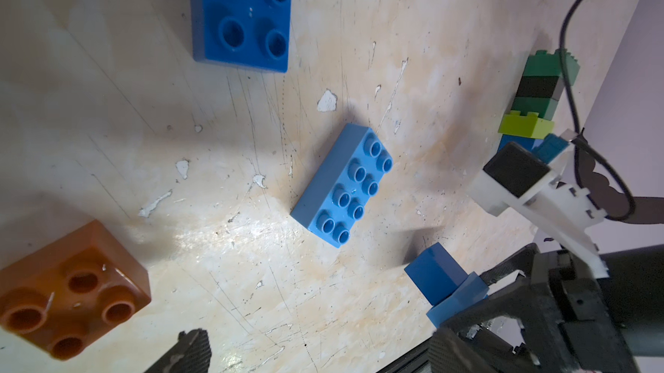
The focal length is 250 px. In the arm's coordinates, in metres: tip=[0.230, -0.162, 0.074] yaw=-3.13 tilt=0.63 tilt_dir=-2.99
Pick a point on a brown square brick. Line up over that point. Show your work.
Brown square brick: pixel (65, 294)
Spot straight below the gripper: (249, 260)
Offset right in the picture ≈ -0.069 m
Offset up in the picture ≈ 0.025 m, after correcting for the viewing angle (in raw pixels, the point is below the landing spot)
Picture right, in the arm's axes = (cos(yaw), sin(yaw)) = (cos(-3.13), sin(-3.13)) = (-1.000, -0.012)
Picture up, in the arm's axes = (-sin(yaw), cos(yaw)) = (0.012, -1.000)
Move = offset right × picture right + offset up × picture up = -0.069 × (-1.000, -0.012) + 0.025 × (0.012, -1.000) = (0.069, -0.024) m
New position = tip + move = (0.230, -0.162) + (0.069, -0.024) = (0.299, -0.186) m
Length of the move = √(0.069² + (-0.024)²) = 0.073 m
Already lined up (within 0.02 m)? 0.073 ≥ 0.02, so no
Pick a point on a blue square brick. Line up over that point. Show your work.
Blue square brick: pixel (243, 23)
Spot straight below the gripper: (249, 260)
Offset right in the picture ≈ -0.003 m
Offset up in the picture ≈ 0.102 m
Picture right, in the arm's axes = (cos(yaw), sin(yaw)) = (cos(-3.13), sin(-3.13)) = (-1.000, -0.012)
Picture up, in the arm's axes = (-sin(yaw), cos(yaw)) = (0.012, -1.000)
Move = offset right × picture right + offset up × picture up = -0.003 × (-1.000, -0.012) + 0.102 × (0.012, -1.000) = (0.004, -0.102) m
New position = tip + move = (0.230, -0.162) + (0.004, -0.102) = (0.234, -0.264) m
Length of the move = √(0.004² + (-0.102)²) = 0.102 m
Already lined up (within 0.02 m)? 0.102 ≥ 0.02, so no
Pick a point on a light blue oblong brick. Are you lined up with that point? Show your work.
Light blue oblong brick: pixel (343, 184)
Spot straight below the gripper: (249, 260)
Offset right in the picture ≈ 0.050 m
Offset up in the picture ≈ 0.037 m
Picture right, in the arm's axes = (cos(yaw), sin(yaw)) = (cos(-3.13), sin(-3.13)) = (-1.000, -0.012)
Picture up, in the arm's axes = (-sin(yaw), cos(yaw)) = (0.012, -1.000)
Move = offset right × picture right + offset up × picture up = 0.050 × (-1.000, -0.012) + 0.037 × (0.012, -1.000) = (-0.050, -0.038) m
New position = tip + move = (0.230, -0.162) + (-0.050, -0.038) = (0.180, -0.200) m
Length of the move = √((-0.050)² + (-0.038)²) = 0.063 m
Lined up (within 0.02 m)? 0.063 ≥ 0.02, so no
